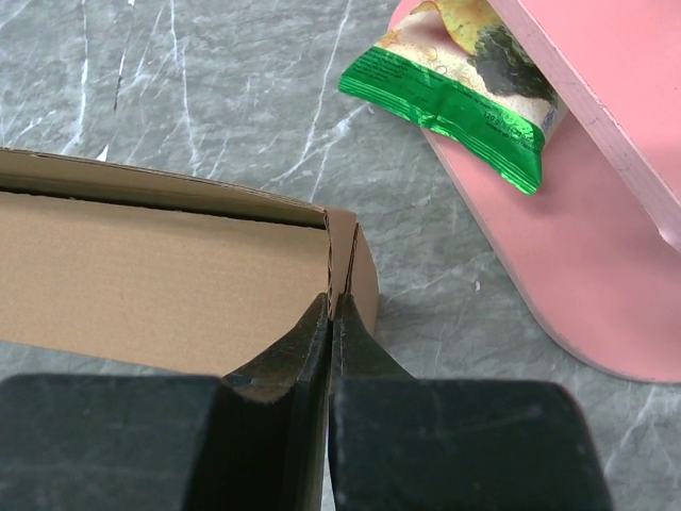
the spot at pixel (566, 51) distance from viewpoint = 16.2cm
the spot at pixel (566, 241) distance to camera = 30.7cm
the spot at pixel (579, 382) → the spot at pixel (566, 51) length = 24.0cm
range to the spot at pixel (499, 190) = 32.2cm
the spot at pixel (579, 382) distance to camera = 30.4cm
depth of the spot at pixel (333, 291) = 12.7cm
